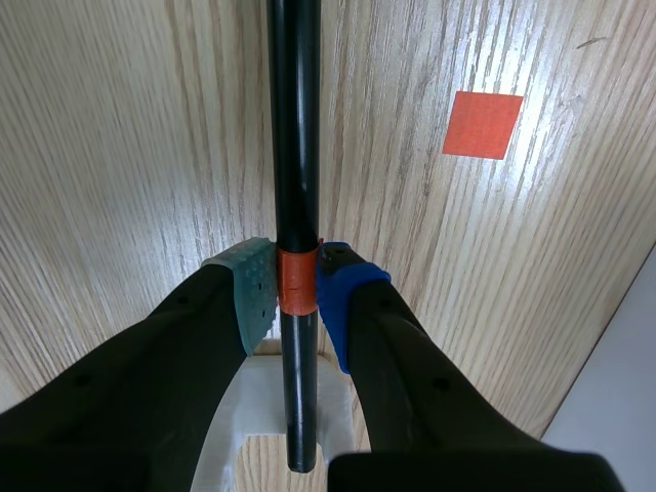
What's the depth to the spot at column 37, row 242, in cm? 13.2 cm
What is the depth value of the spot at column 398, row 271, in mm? 149 mm
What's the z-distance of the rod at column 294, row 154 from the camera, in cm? 9.6 cm
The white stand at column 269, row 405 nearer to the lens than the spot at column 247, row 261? no
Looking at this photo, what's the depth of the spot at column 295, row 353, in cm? 12.6 cm
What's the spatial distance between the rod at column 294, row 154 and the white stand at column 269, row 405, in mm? 110 mm
